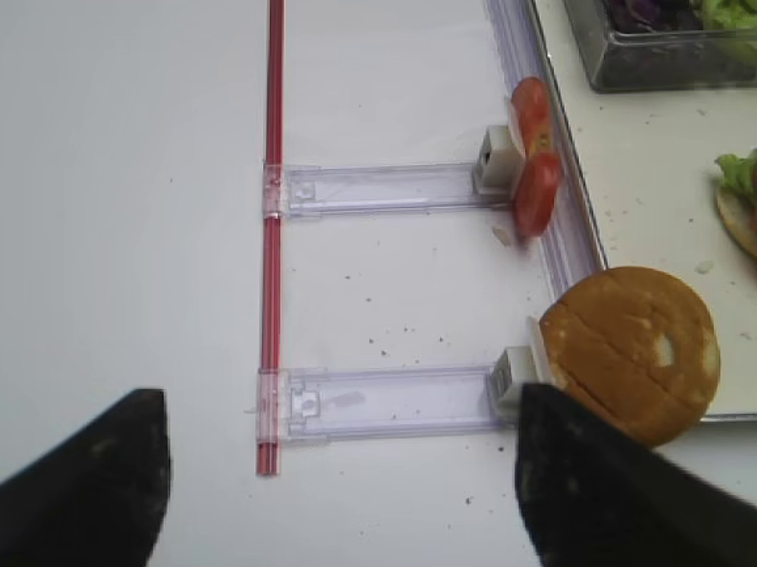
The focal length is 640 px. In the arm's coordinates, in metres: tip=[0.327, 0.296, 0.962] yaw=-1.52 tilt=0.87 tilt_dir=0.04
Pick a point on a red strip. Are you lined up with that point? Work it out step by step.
Red strip: pixel (269, 449)
Going straight down, the gripper lands at: (333, 552)
Offset right in the image ~ -0.033 m
Offset up in the image ~ 0.049 m
Image right, in the arm's axes = (cos(yaw), sin(yaw)) = (cos(-1.52), sin(-1.52)) = (0.051, -0.999)
Image up, in the arm's axes = (-sin(yaw), cos(yaw)) = (0.999, 0.051)
Move = offset right * image right + offset up * image up = -0.033 * (0.051, -0.999) + 0.049 * (0.999, 0.051) = (0.047, 0.035) m
Target = tip + move = (0.327, 0.296) + (0.047, 0.035) = (0.374, 0.331) m
Distance to move = sqrt(0.047**2 + 0.035**2) = 0.059 m
Lined up (within 0.02 m)? 0.059 >= 0.02, so no
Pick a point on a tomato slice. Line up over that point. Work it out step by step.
Tomato slice: pixel (535, 201)
Going straight down, the gripper lands at: (333, 552)
Offset right in the image ~ 0.109 m
Offset up in the image ~ 0.169 m
Image right, in the arm's axes = (cos(yaw), sin(yaw)) = (cos(-1.52), sin(-1.52)) = (0.051, -0.999)
Image up, in the arm's axes = (-sin(yaw), cos(yaw)) = (0.999, 0.051)
Move = offset right * image right + offset up * image up = 0.109 * (0.051, -0.999) + 0.169 * (0.999, 0.051) = (0.174, -0.100) m
Target = tip + move = (0.327, 0.296) + (0.174, -0.100) = (0.501, 0.196) m
Distance to move = sqrt(0.174**2 + (-0.100)**2) = 0.201 m
Lined up to begin with (within 0.02 m)? 0.201 >= 0.02, so no
